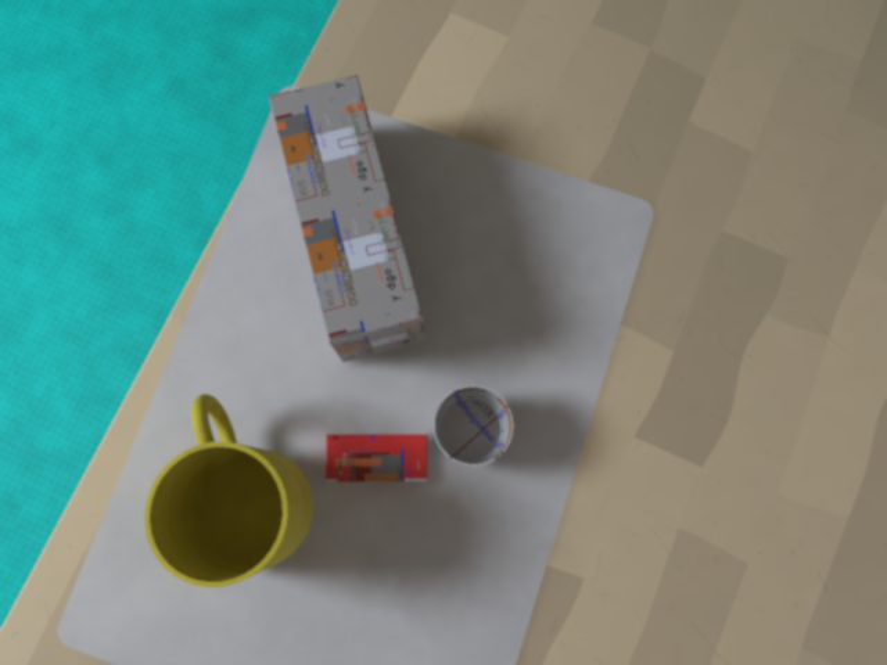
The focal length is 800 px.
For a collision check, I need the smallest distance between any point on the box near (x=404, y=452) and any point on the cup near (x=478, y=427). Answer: about 0.8 centimeters
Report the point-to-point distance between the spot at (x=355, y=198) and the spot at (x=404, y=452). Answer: about 18.0 centimeters
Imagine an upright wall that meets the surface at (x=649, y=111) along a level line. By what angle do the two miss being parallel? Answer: about 90 degrees
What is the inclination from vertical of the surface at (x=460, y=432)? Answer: about 90 degrees
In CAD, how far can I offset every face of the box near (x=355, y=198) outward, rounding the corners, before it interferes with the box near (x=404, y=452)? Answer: about 5.3 centimeters
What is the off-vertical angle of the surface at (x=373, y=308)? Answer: about 90 degrees
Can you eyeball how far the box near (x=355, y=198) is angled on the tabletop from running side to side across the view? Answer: about 75 degrees
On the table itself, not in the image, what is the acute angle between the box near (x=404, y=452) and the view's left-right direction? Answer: about 0 degrees
